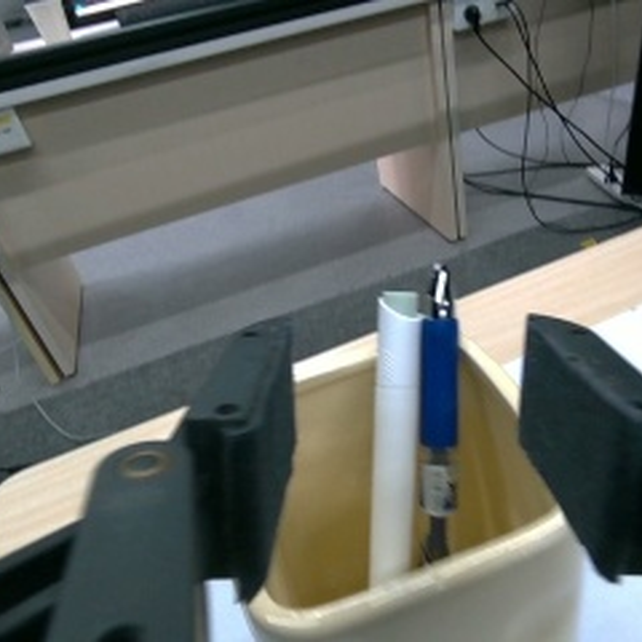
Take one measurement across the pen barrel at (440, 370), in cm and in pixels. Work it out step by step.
True size ≈ 3.8 cm
Edges: (440, 319), (440, 448)
Apparent size = 448 − 319 = 129 px
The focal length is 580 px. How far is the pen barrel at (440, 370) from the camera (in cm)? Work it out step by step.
Distance from the camera = focal length × true size ÷ apparent size = 580 × 3.8 ÷ 129 = 17.1 cm
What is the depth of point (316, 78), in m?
1.44
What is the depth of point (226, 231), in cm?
223.3
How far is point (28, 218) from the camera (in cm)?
141.8
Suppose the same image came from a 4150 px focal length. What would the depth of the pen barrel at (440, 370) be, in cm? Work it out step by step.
Distance from the camera = focal length × true size ÷ apparent size = 4150 × 3.8 ÷ 129 = 122.2 cm
